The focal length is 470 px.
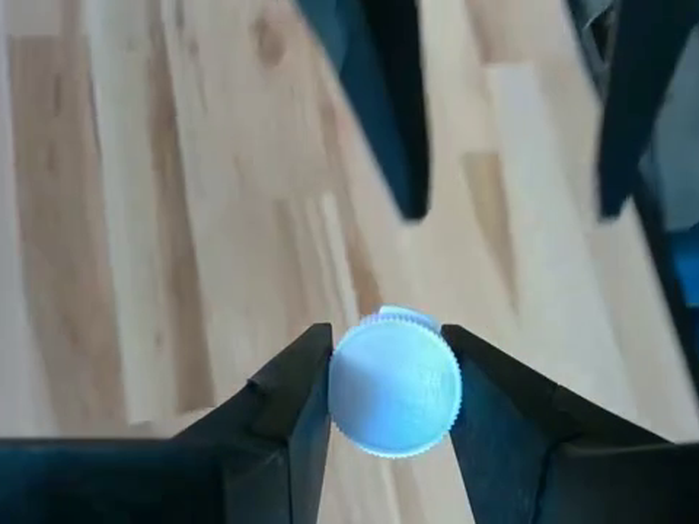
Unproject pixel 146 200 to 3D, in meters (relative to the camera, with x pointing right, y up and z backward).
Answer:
(-0.118, 0.036, -0.273)

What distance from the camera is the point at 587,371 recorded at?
317 millimetres

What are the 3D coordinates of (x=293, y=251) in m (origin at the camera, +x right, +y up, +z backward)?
(-0.034, 0.007, -0.287)

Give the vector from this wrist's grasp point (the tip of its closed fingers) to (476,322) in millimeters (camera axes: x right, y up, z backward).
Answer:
(72, -19, -196)

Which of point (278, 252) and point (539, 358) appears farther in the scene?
point (539, 358)

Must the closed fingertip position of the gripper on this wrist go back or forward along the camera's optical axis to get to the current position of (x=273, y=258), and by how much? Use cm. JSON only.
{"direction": "forward", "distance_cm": 17.4}

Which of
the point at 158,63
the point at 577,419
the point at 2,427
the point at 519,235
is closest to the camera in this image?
the point at 577,419

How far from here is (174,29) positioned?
0.302m

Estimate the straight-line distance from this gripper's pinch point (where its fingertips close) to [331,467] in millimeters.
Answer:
183

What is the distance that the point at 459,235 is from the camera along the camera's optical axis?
1.040 feet

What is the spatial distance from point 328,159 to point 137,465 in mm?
285

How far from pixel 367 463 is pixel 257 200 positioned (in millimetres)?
169

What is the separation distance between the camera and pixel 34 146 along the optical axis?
0.868 feet

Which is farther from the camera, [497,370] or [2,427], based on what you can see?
[2,427]

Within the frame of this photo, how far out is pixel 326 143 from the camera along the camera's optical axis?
0.309m

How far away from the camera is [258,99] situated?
12.00 inches

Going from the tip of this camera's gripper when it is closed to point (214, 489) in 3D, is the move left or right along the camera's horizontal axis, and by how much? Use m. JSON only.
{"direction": "left", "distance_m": 0.020}

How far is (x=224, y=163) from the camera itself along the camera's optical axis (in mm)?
289

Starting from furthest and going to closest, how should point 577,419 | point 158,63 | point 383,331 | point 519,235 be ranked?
point 519,235 → point 158,63 → point 383,331 → point 577,419

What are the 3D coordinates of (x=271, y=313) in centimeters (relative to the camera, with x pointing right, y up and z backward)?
(-4.5, -3.0, -27.5)

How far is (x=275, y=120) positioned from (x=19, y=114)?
145 millimetres

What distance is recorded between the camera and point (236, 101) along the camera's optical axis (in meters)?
0.301

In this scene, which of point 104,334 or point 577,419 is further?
point 104,334

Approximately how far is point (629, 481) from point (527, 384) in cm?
2.9

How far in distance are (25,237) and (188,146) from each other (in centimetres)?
10.2

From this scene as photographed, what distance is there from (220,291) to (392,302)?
0.104 meters

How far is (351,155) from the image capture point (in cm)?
31.2
